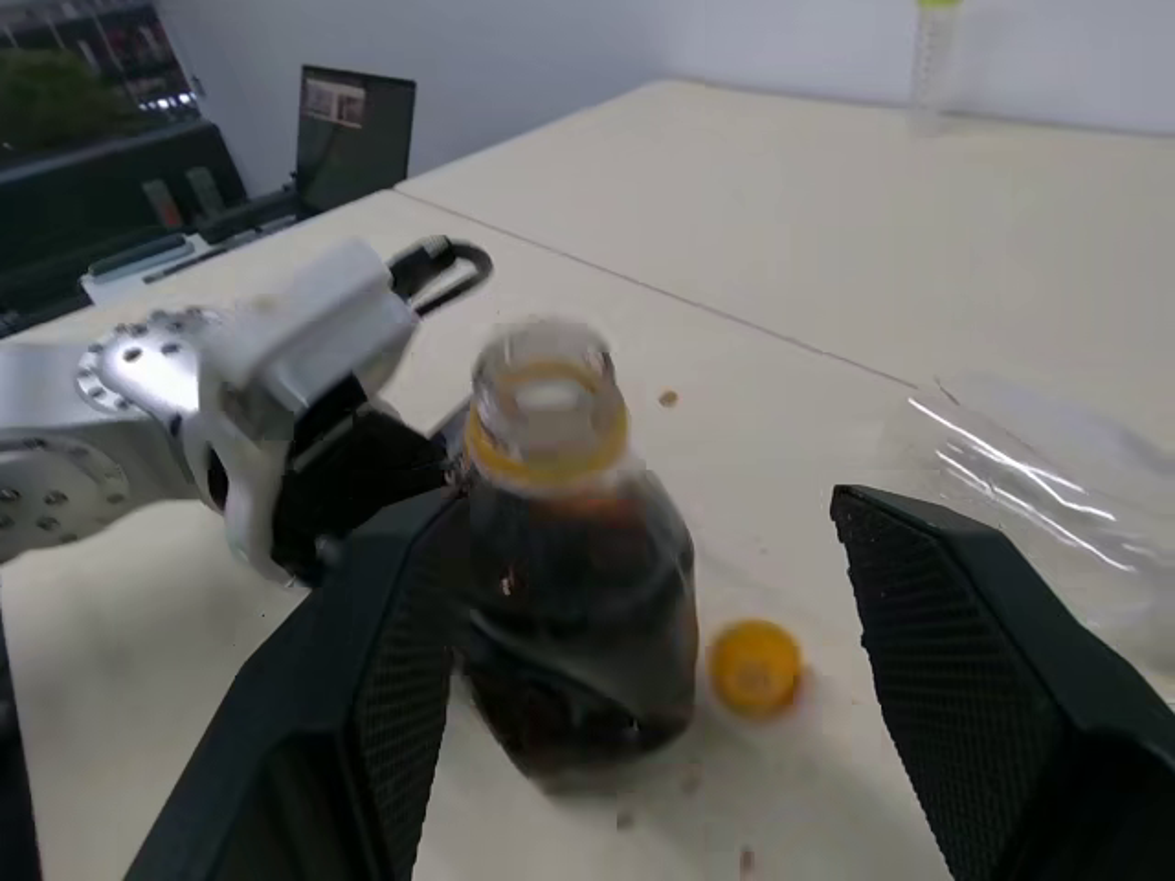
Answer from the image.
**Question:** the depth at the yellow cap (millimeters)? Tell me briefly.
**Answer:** The yellow cap sits 250 mm from the camera.

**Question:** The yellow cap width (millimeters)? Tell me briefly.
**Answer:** Measured across, the yellow cap comes to 32 mm.

